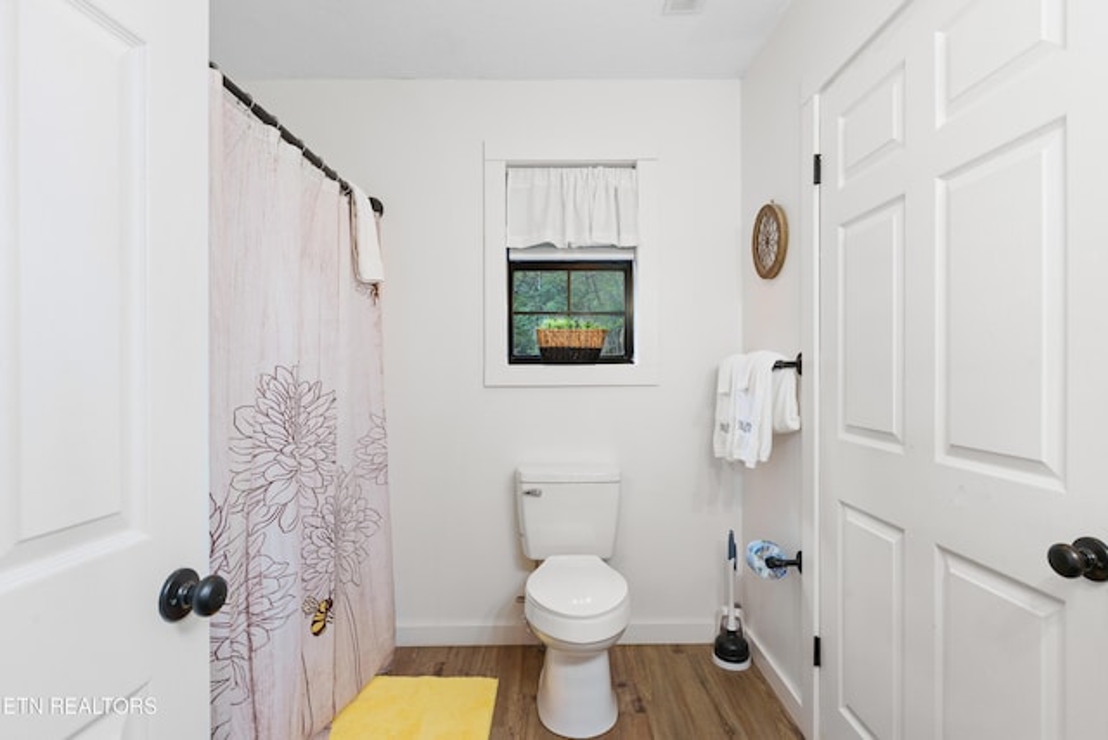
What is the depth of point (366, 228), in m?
1.796
